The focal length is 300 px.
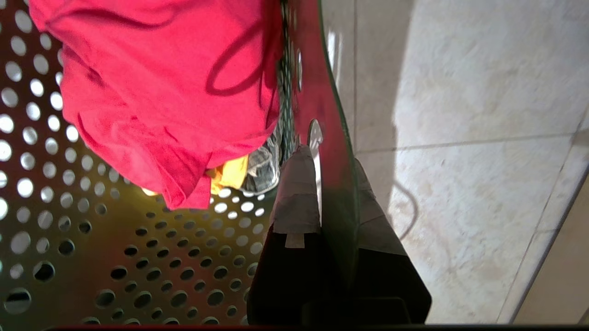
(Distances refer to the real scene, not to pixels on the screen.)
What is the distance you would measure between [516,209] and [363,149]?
0.312 m

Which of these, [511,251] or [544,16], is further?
[511,251]

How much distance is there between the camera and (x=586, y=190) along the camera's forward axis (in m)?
0.494

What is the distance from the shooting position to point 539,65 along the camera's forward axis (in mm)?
402

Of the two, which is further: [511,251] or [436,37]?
[511,251]

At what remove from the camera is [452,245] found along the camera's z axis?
1.850 ft

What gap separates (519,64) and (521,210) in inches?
10.63

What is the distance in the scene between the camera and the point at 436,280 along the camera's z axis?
608 mm

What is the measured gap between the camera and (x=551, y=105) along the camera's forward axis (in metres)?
0.430

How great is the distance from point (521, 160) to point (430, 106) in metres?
0.190

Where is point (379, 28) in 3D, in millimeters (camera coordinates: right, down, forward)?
(110, -177, 379)

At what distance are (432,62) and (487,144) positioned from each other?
0.168 meters

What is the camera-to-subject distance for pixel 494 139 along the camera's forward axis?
1.495ft

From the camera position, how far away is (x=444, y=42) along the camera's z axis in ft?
1.266

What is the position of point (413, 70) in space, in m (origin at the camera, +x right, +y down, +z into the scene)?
(0.164, -0.131, 0.405)

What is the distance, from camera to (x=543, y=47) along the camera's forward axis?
0.391 m

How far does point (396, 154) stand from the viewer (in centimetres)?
46.7

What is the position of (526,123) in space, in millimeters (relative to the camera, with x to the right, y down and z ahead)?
(353, -64, 443)

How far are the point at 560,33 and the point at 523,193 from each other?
25.8 cm

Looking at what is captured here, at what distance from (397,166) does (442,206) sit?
0.408 feet
